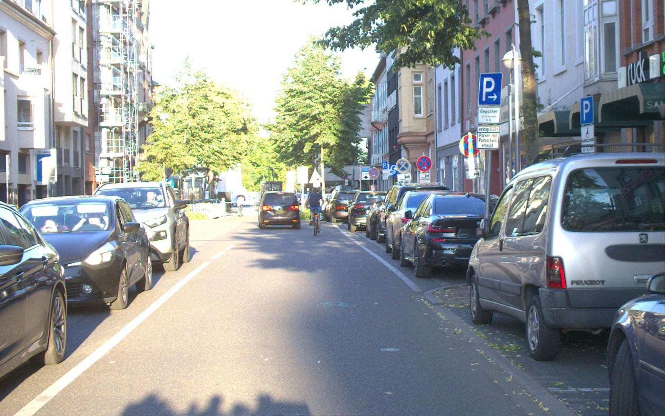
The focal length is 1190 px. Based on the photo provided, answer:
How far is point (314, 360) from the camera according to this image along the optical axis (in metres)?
10.8

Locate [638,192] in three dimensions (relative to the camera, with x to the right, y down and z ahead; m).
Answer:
(2.55, -0.09, 9.84)

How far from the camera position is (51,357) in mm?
10042

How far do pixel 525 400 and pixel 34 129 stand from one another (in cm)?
5165

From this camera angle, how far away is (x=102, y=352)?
11.1m

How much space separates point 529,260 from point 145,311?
19.5ft

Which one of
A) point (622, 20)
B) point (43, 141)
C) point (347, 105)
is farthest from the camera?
point (347, 105)

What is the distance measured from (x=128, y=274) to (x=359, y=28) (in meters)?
5.04

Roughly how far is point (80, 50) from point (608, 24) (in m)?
46.0

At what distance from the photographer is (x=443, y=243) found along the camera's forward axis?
19.3m

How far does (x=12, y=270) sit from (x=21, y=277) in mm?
574

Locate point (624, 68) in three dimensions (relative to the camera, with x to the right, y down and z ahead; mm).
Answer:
(6388, -2920, 25784)

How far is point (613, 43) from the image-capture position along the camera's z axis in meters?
24.0

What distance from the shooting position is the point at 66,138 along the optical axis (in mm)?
65115

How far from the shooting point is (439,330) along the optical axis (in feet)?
42.7

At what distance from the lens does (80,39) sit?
215ft

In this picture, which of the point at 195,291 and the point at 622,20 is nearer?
the point at 195,291

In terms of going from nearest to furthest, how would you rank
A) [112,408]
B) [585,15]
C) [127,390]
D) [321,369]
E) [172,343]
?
[112,408], [127,390], [321,369], [172,343], [585,15]

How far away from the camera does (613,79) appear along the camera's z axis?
2402 centimetres

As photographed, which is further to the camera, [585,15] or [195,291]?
[585,15]

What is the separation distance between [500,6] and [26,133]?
2571cm

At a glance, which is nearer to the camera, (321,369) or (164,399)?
(164,399)

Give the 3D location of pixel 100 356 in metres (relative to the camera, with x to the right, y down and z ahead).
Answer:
(-2.09, 1.38, 10.82)
